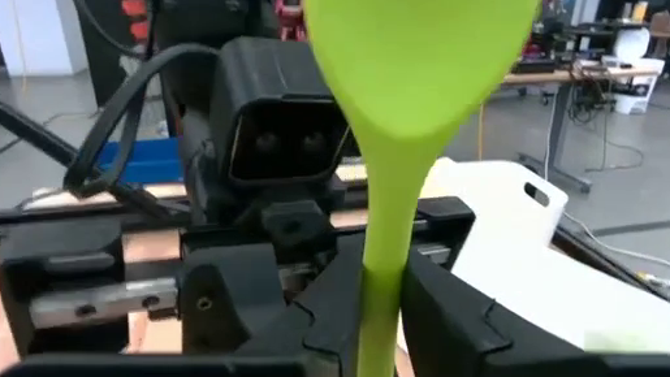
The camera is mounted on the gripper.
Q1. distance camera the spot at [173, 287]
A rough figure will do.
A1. 0.15 m.

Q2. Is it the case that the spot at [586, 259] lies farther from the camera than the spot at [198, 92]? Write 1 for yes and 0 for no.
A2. 1

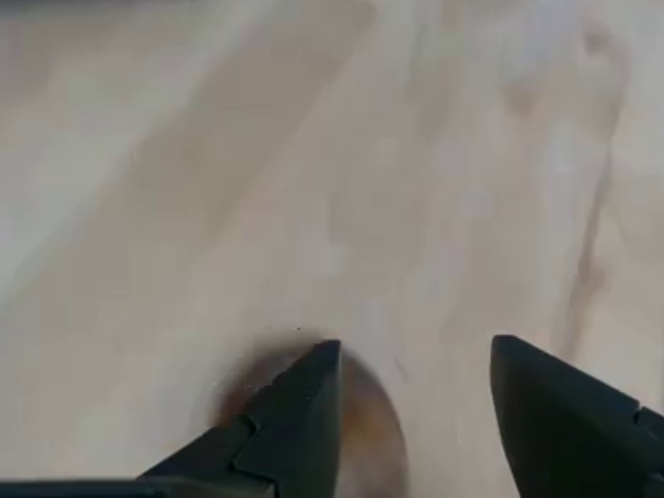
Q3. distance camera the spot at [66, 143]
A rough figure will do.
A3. 0.23 m.

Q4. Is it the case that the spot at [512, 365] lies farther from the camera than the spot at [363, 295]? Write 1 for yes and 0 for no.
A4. 0

